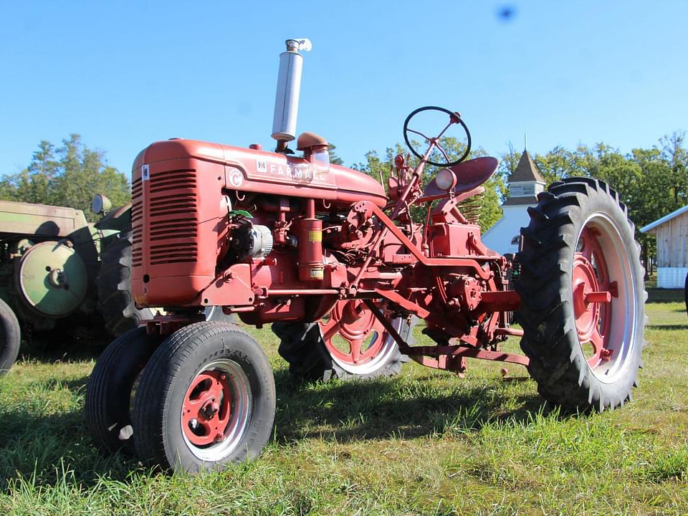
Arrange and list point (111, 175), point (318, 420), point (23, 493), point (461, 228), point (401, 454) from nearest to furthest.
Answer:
point (23, 493)
point (401, 454)
point (318, 420)
point (461, 228)
point (111, 175)

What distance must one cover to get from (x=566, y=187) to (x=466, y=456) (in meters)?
2.32

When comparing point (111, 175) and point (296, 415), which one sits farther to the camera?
point (111, 175)

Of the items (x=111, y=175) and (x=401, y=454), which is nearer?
(x=401, y=454)

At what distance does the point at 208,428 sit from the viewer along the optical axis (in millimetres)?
3285

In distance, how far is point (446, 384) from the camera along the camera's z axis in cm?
556

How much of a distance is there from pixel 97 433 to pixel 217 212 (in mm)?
1350

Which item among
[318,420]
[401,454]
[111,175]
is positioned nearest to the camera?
[401,454]

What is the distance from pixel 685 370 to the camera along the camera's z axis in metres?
6.19

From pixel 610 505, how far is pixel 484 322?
259 cm

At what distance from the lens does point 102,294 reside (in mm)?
7096

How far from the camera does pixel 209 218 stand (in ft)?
11.2

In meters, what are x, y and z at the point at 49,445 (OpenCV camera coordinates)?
(-1.66, 1.06, 3.55)

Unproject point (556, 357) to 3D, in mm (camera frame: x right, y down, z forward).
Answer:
(1386, 647, 4087)

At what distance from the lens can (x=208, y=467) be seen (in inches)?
124

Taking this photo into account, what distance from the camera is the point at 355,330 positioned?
619cm

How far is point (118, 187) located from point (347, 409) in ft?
162

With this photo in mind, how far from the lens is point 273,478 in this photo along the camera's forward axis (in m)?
3.10

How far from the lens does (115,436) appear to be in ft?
11.1

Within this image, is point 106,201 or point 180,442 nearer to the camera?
point 180,442

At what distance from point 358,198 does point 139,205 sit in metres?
1.43

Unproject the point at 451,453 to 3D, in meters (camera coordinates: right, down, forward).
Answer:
(0.60, 1.09, 3.49)

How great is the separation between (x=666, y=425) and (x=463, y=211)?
2.65 meters
